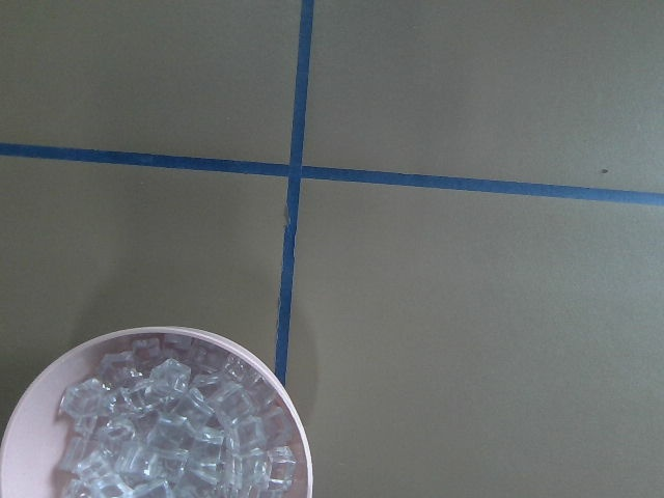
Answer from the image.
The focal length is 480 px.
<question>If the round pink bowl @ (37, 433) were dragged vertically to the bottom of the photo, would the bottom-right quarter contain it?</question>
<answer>no</answer>
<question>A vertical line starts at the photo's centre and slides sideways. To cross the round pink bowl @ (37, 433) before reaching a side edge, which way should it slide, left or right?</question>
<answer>left</answer>
